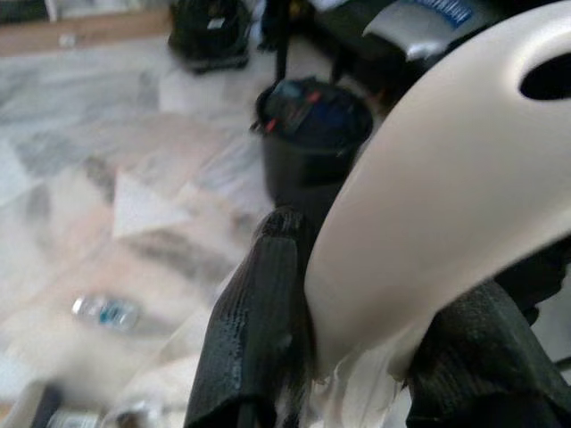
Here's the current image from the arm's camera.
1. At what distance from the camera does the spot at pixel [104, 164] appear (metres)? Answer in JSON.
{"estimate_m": 1.072}
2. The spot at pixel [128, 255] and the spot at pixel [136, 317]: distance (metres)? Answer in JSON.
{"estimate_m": 0.167}
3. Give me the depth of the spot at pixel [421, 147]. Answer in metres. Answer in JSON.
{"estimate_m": 0.081}
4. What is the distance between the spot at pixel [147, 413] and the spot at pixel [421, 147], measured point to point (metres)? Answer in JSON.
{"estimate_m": 0.769}
